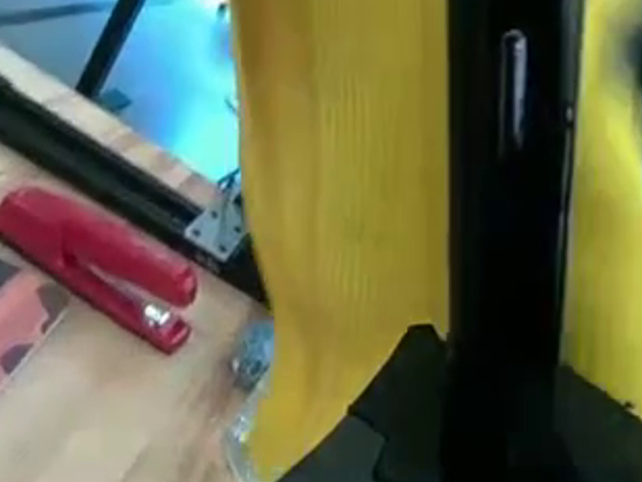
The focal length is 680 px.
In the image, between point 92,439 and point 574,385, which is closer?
point 574,385

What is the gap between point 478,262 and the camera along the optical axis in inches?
3.26

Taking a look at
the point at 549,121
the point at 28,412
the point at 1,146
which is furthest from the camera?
the point at 1,146

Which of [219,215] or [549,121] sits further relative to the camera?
[219,215]

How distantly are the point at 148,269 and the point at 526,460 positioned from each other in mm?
558

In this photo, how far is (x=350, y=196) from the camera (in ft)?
0.429

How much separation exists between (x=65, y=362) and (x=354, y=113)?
1.564 ft

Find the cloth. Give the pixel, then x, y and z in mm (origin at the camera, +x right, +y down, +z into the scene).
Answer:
[345, 158], at (5, -16, 129)

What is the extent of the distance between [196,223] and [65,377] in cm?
27.1

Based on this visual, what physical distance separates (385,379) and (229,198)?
79.5 centimetres

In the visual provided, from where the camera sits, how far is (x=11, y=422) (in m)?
0.477

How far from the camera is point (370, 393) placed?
80mm

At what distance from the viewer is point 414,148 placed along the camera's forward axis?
0.122m

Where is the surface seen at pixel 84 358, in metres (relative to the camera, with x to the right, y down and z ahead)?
(-0.184, 0.093, 0.559)

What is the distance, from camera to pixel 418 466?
0.064 meters

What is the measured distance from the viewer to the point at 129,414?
1.762ft

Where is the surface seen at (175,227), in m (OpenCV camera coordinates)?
(-0.153, -0.014, 0.750)

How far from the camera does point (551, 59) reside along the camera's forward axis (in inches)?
2.97
